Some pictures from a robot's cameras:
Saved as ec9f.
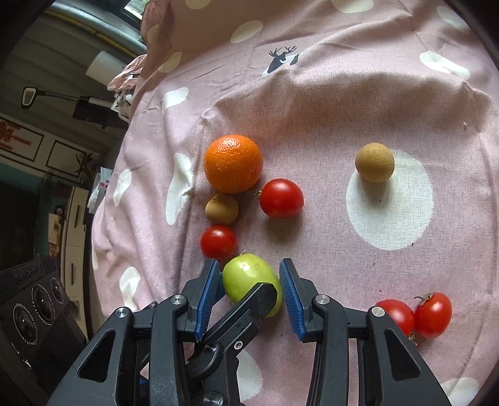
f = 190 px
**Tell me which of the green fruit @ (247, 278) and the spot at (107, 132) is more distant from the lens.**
The spot at (107, 132)

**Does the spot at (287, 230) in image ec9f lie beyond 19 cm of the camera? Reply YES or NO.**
NO

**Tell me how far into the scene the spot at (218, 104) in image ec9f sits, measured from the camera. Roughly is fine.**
17 cm

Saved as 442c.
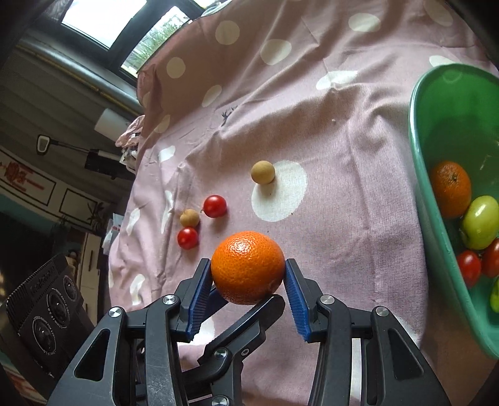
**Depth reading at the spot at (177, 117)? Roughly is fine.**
47 cm

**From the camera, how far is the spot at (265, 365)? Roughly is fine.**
13 cm

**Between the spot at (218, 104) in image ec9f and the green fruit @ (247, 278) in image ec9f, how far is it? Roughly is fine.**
16 cm

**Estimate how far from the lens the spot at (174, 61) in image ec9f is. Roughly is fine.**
31 cm

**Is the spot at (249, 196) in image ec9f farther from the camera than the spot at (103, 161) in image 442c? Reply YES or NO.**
NO

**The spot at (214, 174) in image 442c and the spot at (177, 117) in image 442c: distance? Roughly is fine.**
33 cm

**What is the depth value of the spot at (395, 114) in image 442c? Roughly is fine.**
12 cm

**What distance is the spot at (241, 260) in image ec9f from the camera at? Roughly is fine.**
12 cm

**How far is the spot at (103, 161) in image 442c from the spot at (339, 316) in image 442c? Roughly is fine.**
149 cm

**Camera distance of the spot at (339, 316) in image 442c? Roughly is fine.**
6 cm

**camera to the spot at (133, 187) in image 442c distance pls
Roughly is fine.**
49 cm

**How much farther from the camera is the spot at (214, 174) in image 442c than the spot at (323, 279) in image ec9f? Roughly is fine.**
15 cm

